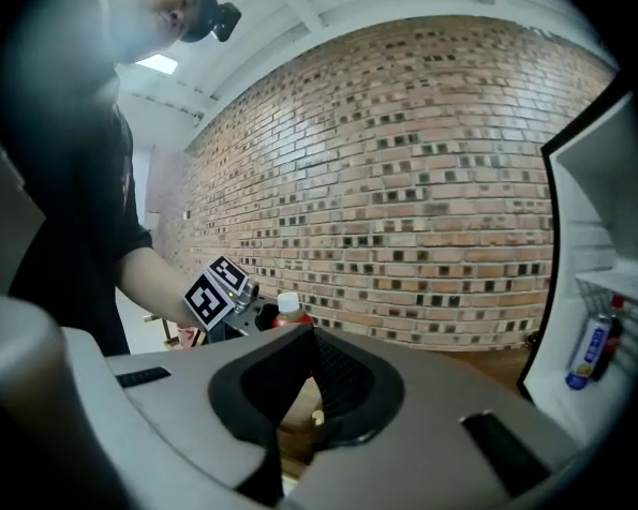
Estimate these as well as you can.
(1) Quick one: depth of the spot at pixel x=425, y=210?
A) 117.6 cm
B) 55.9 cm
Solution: B
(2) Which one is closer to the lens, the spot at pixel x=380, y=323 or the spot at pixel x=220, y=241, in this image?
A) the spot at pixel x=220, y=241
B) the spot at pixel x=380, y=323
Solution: B
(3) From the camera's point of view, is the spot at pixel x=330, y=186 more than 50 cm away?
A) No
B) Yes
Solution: B
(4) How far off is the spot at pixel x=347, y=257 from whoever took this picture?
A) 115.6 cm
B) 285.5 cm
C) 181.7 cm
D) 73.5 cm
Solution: D
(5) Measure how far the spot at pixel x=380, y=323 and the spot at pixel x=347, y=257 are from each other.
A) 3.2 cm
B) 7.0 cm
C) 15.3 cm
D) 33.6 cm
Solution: D
